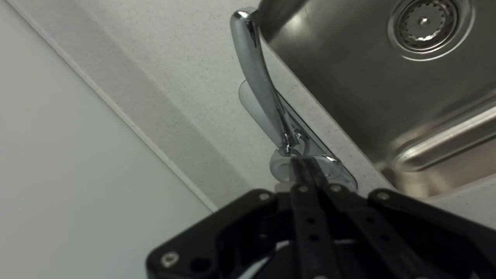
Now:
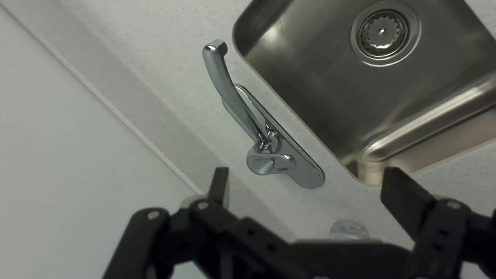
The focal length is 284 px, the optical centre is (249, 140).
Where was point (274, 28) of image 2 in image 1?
[298, 17]
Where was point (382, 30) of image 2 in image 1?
[424, 19]
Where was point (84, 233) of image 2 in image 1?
[68, 253]
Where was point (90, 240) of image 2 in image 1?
[75, 262]
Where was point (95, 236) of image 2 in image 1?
[82, 258]
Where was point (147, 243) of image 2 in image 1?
on the gripper
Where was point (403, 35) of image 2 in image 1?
[450, 24]
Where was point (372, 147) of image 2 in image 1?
[406, 154]
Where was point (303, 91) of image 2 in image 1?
[329, 89]
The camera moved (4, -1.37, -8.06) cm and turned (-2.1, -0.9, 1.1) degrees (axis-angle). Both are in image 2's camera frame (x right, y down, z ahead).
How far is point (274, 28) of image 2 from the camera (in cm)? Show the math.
Match in image 1: (298, 17)
Lens distortion: small
With the camera's turn undone = (298, 17) rotated by (2.1, 0.9, -1.1) degrees = (301, 3)
Shift in x = 301 - 274 = 27 px
Pixels from centre = 301 - 249 = 52 px
Depth = (focal length * move right - pixels from centre * move ahead) / shift = (284 * 4 - 52 * (-8.06)) / 27 = (1136 - (-419.12)) / 27 = 1555.12 / 27 = 57.6 cm
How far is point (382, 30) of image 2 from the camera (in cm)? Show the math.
Match in image 1: (424, 19)
Lens distortion: small
With the camera's turn undone = (424, 19) rotated by (2.1, 0.9, -1.1) degrees = (431, 2)
Shift in x = 431 - 382 = 49 px
Pixels from centre = 431 - 249 = 182 px
Depth = (focal length * move right - pixels from centre * move ahead) / shift = (284 * 4 - 182 * (-8.06)) / 49 = (1136 - (-1466.92)) / 49 = 2602.92 / 49 = 53.1 cm
